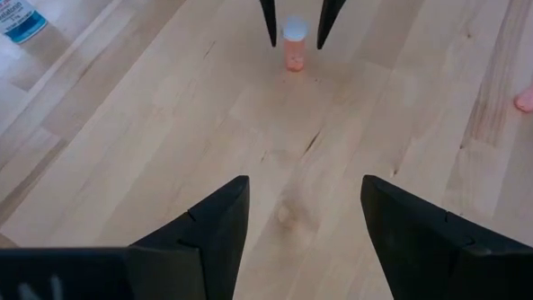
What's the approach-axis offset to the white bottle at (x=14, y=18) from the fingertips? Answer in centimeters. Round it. 29
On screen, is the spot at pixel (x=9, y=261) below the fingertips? yes
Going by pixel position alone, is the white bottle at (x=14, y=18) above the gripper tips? yes
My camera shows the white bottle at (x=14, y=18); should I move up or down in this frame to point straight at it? up
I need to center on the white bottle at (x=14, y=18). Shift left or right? left
